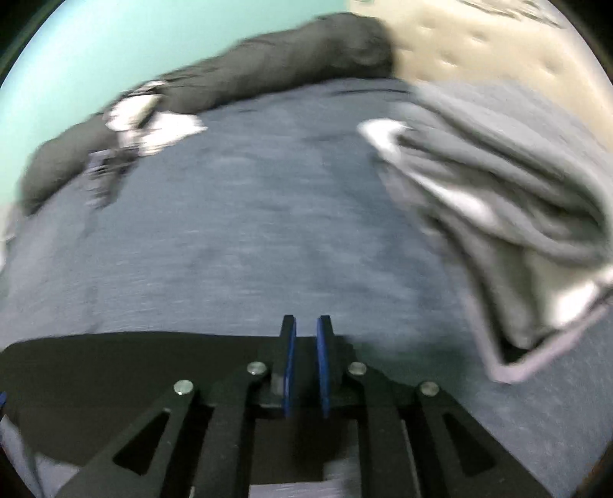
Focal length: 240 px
- Would point (x=115, y=170) be more than 20 cm from the camera in this shot? (yes/no)
- Yes.
- Would point (x=164, y=234) be more than 20 cm from the camera in this shot? (yes/no)
- Yes.
- Would point (x=212, y=149) be more than 60 cm from the camera in this shot? (yes/no)
- No.
- Would point (x=423, y=347) be more than 45 cm from the camera in this shot? (yes/no)
- No.
